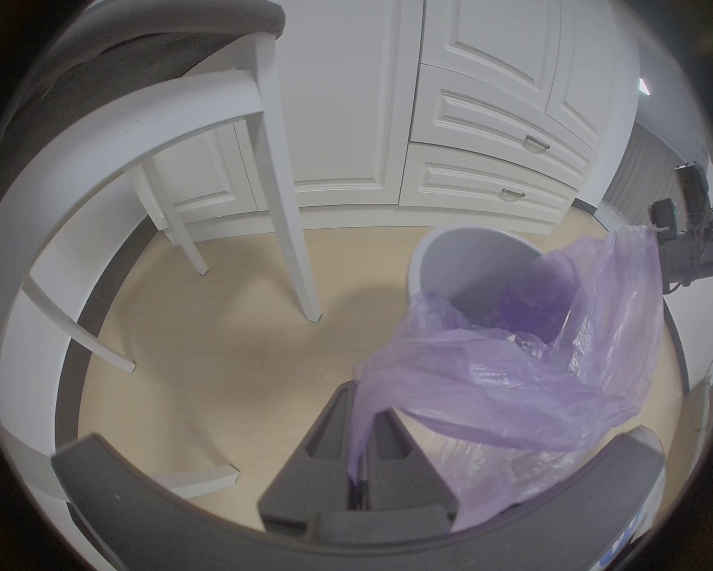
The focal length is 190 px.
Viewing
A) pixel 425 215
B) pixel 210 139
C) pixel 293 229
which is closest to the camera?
pixel 293 229

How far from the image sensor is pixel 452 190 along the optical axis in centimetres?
49.4

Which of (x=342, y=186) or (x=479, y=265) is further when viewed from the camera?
(x=342, y=186)

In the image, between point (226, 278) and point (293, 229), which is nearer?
point (293, 229)

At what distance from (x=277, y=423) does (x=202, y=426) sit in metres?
0.150

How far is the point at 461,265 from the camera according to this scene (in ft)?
0.789

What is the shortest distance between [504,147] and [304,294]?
24.79 inches

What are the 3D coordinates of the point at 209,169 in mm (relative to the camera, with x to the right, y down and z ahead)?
(-372, -298, 369)

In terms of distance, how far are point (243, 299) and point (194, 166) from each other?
0.373 m

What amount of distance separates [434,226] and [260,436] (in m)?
0.711

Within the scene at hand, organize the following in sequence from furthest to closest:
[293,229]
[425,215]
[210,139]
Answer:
[425,215] → [210,139] → [293,229]

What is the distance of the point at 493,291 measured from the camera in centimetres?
24.7

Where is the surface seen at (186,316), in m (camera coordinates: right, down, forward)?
(-0.413, 0.074, 0.373)

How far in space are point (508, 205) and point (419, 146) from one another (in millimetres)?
406

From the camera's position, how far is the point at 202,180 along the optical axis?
0.386m

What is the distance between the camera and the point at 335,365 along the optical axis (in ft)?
1.086

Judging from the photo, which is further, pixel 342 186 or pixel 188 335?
pixel 342 186

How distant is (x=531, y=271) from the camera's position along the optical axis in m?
0.195

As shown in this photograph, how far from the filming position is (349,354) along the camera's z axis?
34.5 cm

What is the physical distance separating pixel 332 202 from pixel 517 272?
458mm

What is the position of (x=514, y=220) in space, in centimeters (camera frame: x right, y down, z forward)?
(60.5, -25.2, 58.4)

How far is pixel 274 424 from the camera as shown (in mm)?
260

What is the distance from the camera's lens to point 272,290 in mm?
431
